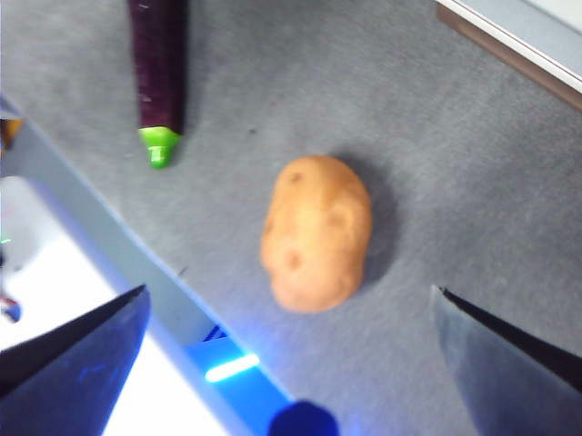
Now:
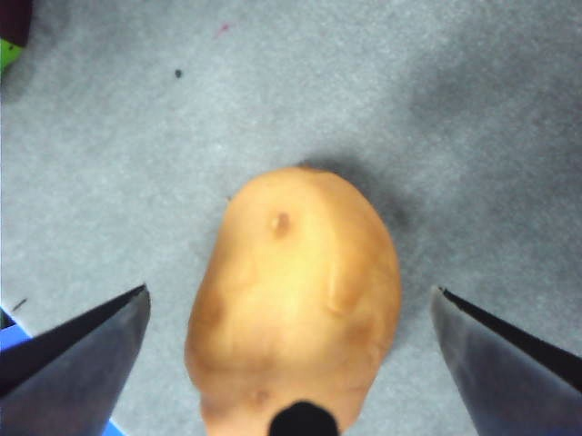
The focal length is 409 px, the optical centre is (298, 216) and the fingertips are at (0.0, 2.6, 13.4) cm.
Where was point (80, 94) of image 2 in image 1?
[208, 152]
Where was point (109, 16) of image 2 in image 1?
[218, 112]
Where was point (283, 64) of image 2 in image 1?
[303, 113]
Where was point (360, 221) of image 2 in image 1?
[335, 170]
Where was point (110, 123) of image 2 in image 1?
[222, 164]
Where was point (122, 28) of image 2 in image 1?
[224, 116]
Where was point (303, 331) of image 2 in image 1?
[307, 221]
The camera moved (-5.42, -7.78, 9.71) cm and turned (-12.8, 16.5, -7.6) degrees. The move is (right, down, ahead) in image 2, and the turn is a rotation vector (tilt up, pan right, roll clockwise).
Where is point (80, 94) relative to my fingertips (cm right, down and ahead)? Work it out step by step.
Match in image 1: (208, 152)
Lens distortion: small
With the camera's turn undone = (208, 152) rotated by (12.8, -16.5, 7.6) degrees = (78, 16)
Parallax in y = 16 - 94 = -78 px
Pixels from centre = 16 - 216 = -200 px
Depth = (focal length * move down - pixels from centre * move ahead) / parallax = (409 * (-7.78) - (-200) * 9.71) / (-78) = (-3182.02 - (-1942)) / (-78) = -1240.02 / (-78) = 15.9 cm
Right of the camera = (x - centre x) * depth / focal length = (80 - 298) * 15.9 / 409 = -8.5 cm
Down from the camera = (y - centre y) * depth / focal length = (94 - 216) * 15.9 / 409 = -4.7 cm
Offset = (right, down, depth) - fingertips = (-8.5, -4.7, 15.9) - (0.0, 2.6, 13.4) = (-8.5, -7.3, 2.5) cm
Is that point where the fingertips would close? no
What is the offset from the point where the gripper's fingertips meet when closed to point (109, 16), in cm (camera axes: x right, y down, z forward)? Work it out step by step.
Match in image 1: (218, 112)
Lens distortion: small
With the camera's turn undone = (218, 112) rotated by (12.8, -16.5, 7.6) degrees = (94, -32)
Parallax in y = -32 - 16 = -48 px
Pixels from centre = -32 - 216 = -248 px
Depth = (focal length * move down - pixels from centre * move ahead) / parallax = (409 * (-7.78) - (-248) * 9.71) / (-48) = (-3182.02 - (-2408.08)) / (-48) = -773.94 / (-48) = 16.1 cm
Right of the camera = (x - centre x) * depth / focal length = (109 - 298) * 16.1 / 409 = -7.4 cm
Down from the camera = (y - centre y) * depth / focal length = (16 - 216) * 16.1 / 409 = -7.9 cm
Offset = (right, down, depth) - fingertips = (-7.4, -7.9, 16.1) - (0.0, 2.6, 13.4) = (-7.4, -10.5, 2.7) cm
Is that point where the fingertips would close? no
